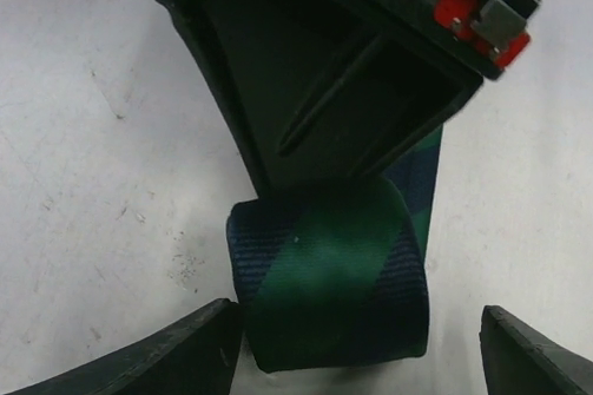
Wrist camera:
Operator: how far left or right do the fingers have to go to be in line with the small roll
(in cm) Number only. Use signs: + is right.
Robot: -0.4
